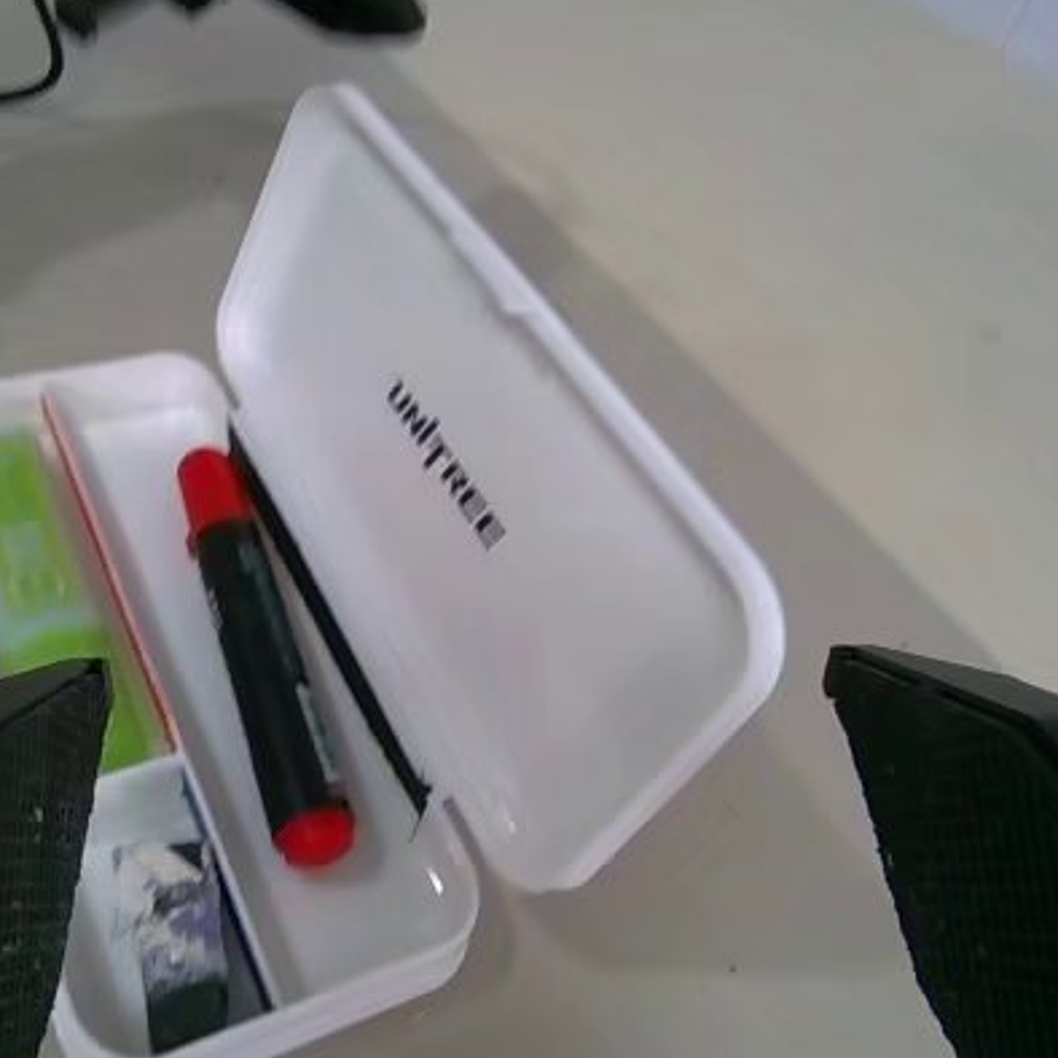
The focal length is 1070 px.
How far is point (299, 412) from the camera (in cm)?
28.6
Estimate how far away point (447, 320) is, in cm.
23.3
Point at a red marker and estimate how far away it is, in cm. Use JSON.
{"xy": [259, 659], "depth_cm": 24.7}
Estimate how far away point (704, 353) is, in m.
0.389
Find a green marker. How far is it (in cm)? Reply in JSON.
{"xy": [33, 557], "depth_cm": 26.2}
